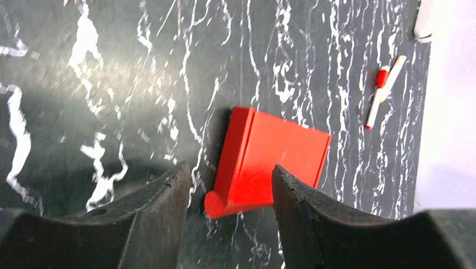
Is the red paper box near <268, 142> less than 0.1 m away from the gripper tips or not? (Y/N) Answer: Y
